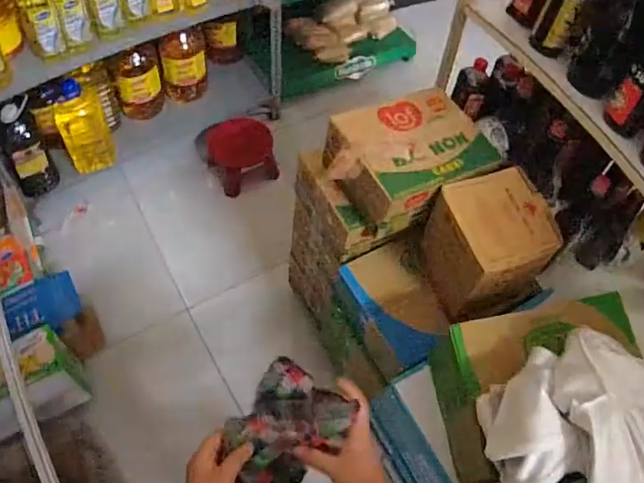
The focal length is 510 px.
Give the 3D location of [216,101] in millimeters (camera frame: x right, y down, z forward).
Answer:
(-365, -495, 1722)

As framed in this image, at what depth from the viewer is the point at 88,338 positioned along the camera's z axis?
1.356 m

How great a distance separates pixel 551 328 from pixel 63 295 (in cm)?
111.0

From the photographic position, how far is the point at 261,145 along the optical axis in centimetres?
167.4

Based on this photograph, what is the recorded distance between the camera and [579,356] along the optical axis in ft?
2.091

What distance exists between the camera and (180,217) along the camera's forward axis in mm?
1605

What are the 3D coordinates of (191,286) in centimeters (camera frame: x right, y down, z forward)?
(-39.0, 13.4, 148.8)

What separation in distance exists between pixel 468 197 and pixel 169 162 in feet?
3.823

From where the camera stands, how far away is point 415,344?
0.891 metres

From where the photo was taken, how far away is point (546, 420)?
0.588 meters

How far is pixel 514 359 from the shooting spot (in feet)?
2.468

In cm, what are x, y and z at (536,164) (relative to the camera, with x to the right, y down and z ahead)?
(46.6, -17.0, 103.1)

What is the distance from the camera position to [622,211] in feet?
3.439

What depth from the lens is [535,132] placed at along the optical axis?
103.9cm
